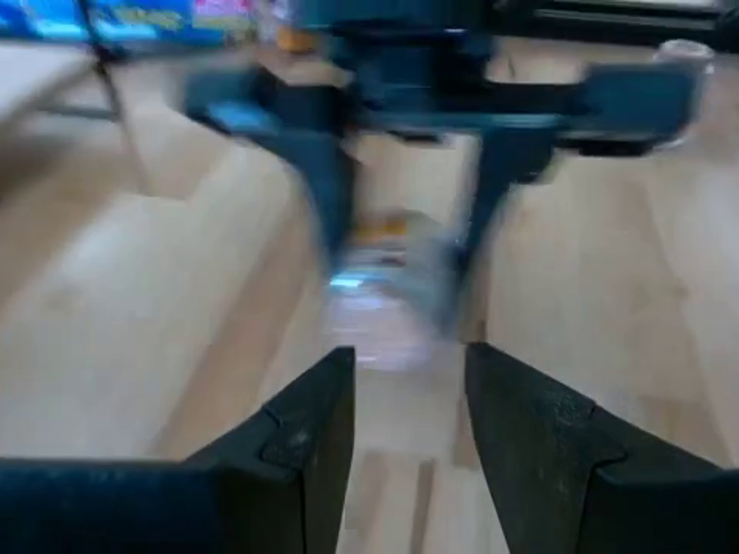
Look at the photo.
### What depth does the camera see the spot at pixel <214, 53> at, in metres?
Roughly 0.454 m

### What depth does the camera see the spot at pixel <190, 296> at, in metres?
Roughly 0.236 m

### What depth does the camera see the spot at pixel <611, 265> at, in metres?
Roughly 0.257 m

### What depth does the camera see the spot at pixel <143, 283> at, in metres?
Roughly 0.242 m

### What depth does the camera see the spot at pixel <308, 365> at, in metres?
Roughly 0.209 m

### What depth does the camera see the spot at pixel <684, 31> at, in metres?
Roughly 0.471 m

